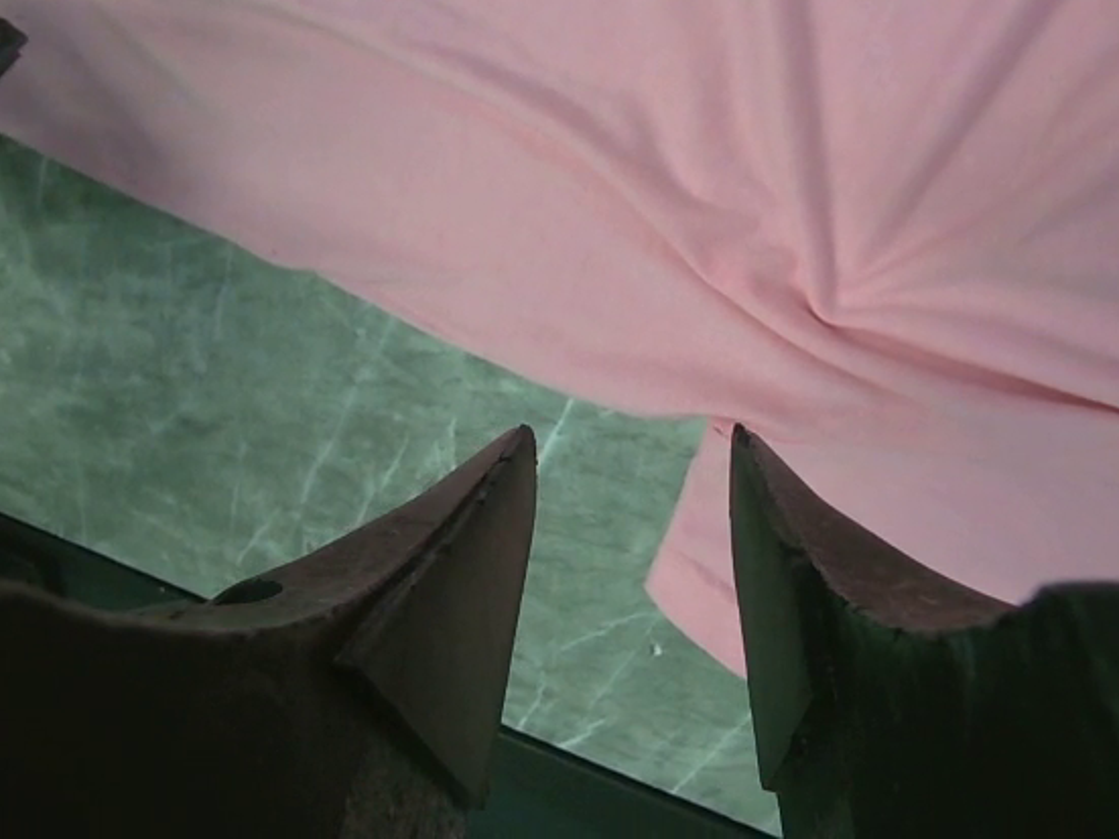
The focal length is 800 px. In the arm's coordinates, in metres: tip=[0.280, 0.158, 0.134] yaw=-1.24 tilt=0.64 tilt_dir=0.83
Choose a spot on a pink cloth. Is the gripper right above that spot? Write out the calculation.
Pink cloth: at (888, 167)
Spot straight below the gripper: (772, 292)
Offset right in the picture ≈ 0.033 m
Offset up in the picture ≈ 0.041 m
Picture right, in the arm's axes = (cos(yaw), sin(yaw)) = (cos(-1.24), sin(-1.24)) = (0.325, -0.946)
Picture up, in the arm's axes = (-sin(yaw), cos(yaw)) = (0.946, 0.325)
Move = offset right × picture right + offset up × picture up = 0.033 × (0.325, -0.946) + 0.041 × (0.946, 0.325) = (0.050, -0.018) m
New position = tip + move = (0.280, 0.158) + (0.050, -0.018) = (0.330, 0.140) m
Distance to move = √(0.050² + (-0.018)²) = 0.053 m
Lined up (within 0.02 m)? 0.053 ≥ 0.02, so no
